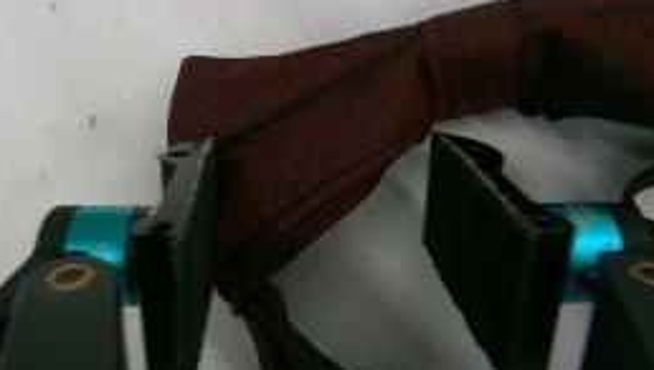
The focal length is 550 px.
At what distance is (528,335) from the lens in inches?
2.83

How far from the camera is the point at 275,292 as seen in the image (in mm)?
111

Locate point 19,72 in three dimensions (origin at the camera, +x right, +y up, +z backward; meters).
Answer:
(-0.080, 0.029, -0.134)

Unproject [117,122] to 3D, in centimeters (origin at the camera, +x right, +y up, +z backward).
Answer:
(-5.0, 1.5, -12.6)

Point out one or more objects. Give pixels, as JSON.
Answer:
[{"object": "dark red bow tie", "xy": [340, 110]}]

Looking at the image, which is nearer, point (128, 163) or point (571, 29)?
point (571, 29)

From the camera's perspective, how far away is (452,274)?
88 mm

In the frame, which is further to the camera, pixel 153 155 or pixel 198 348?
pixel 153 155

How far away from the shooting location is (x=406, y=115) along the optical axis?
0.297 feet

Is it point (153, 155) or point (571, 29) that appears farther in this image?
point (153, 155)

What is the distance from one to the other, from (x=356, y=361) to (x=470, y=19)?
2.64 inches

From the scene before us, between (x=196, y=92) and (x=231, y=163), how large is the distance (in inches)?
0.67

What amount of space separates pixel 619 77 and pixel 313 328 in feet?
0.229

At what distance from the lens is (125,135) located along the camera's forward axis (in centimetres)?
12.5

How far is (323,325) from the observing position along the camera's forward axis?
0.110 metres

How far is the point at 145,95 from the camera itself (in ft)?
0.415

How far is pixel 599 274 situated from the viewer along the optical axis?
71 mm

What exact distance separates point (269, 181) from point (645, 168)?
7.0 cm
